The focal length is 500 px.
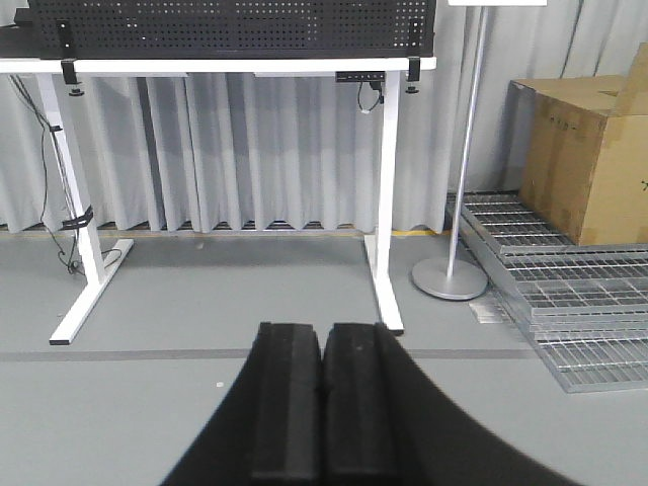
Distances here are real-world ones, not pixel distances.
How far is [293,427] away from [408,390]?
2.2 centimetres

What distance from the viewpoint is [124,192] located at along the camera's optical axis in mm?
2197

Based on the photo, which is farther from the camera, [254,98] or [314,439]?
[254,98]

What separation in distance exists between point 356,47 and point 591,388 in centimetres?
112.1

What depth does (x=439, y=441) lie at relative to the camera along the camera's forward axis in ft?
0.250

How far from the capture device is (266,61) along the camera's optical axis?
128.7 centimetres

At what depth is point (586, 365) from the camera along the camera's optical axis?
1.482m

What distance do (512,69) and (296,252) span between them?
1205 millimetres

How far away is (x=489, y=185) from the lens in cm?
240.6

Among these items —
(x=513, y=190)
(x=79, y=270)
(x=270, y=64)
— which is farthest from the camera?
(x=513, y=190)

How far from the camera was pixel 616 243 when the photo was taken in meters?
1.730

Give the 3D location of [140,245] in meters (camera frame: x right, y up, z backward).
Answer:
(-0.793, -0.080, -2.186)

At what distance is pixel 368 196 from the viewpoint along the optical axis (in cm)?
220.5

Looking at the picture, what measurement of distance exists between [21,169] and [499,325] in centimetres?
200.6

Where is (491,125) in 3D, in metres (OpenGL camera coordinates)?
(0.752, 0.457, -2.252)

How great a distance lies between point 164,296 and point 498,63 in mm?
1643

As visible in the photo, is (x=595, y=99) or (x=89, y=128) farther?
(x=89, y=128)

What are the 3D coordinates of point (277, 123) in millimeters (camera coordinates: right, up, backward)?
(-187, 432, -2079)

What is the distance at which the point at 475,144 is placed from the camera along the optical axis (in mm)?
2279

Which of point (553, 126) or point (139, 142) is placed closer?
point (553, 126)

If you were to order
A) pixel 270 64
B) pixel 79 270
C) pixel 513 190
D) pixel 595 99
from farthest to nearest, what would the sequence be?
pixel 513 190, pixel 79 270, pixel 595 99, pixel 270 64

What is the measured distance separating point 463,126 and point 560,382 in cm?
117.5

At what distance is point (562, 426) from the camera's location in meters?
1.284
